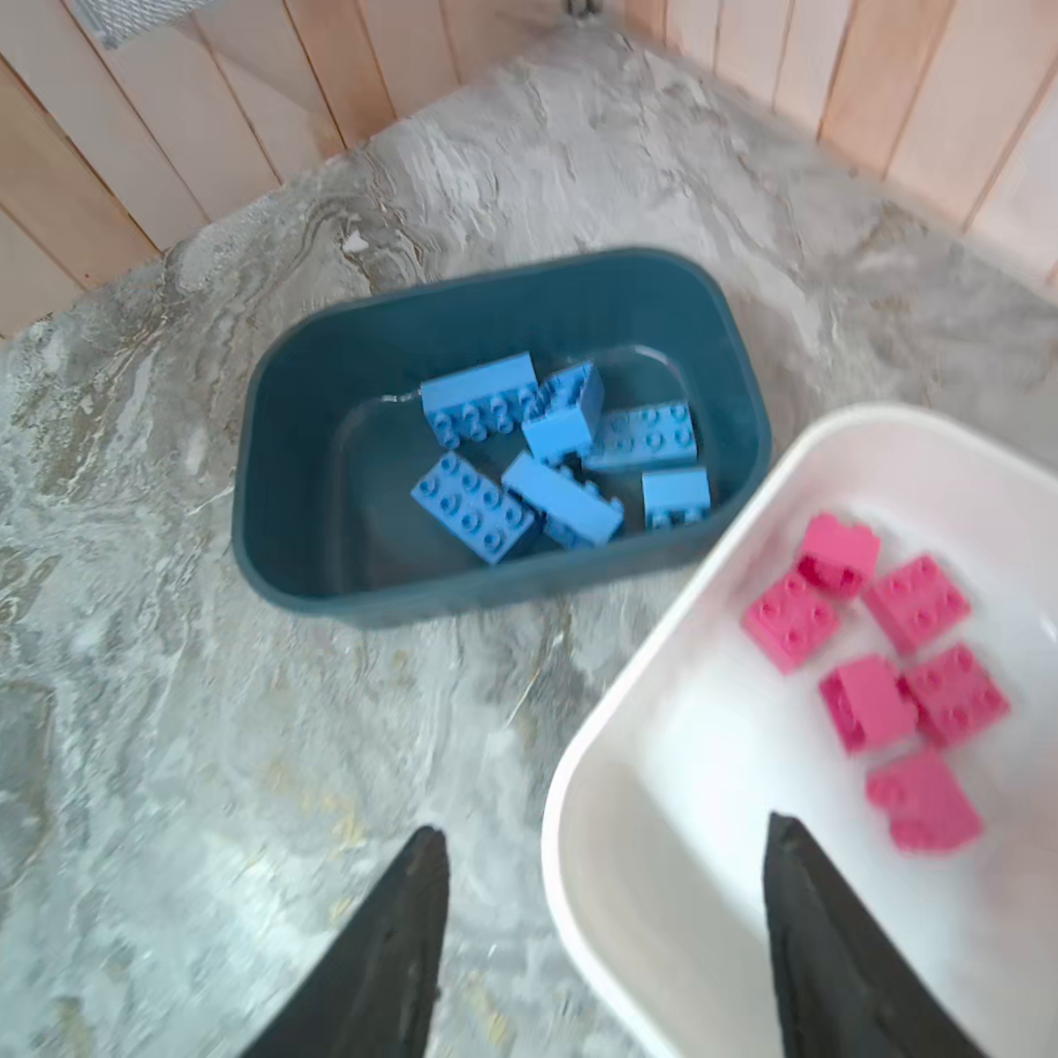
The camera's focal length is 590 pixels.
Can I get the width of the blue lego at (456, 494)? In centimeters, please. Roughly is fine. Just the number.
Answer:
3
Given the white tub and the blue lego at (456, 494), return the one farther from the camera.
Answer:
blue lego
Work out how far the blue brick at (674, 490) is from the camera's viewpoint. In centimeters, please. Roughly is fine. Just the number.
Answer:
29
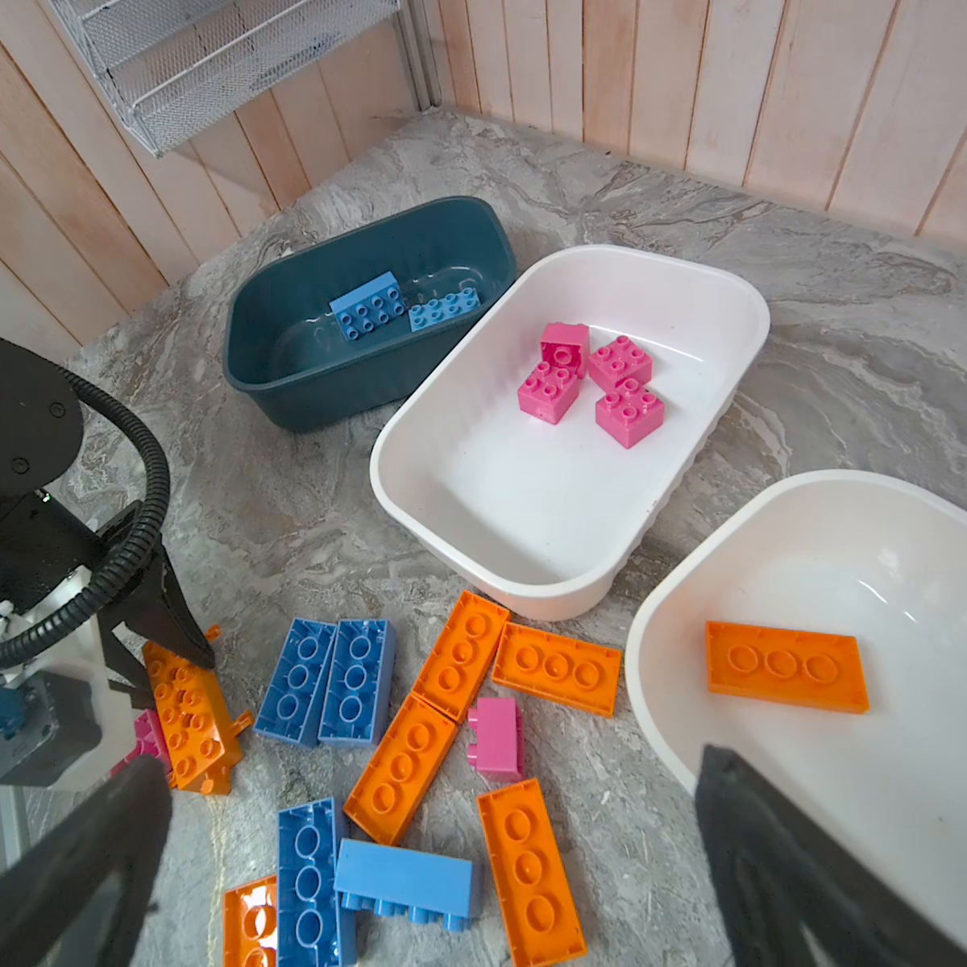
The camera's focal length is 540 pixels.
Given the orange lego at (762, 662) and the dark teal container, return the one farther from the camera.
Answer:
dark teal container
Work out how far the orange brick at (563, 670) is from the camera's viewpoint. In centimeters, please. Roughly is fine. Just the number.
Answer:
29
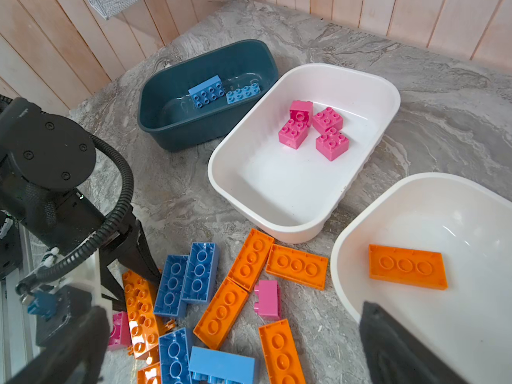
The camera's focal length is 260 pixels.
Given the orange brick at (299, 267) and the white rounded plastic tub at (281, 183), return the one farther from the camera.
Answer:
white rounded plastic tub
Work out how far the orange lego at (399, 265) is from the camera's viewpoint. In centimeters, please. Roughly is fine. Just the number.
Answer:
26
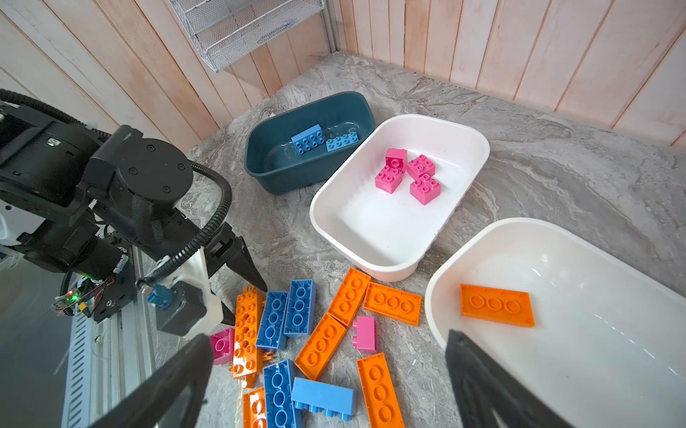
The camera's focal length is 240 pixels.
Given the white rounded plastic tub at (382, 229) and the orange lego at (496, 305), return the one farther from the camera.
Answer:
white rounded plastic tub
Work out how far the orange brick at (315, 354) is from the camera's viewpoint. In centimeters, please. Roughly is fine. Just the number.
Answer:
28
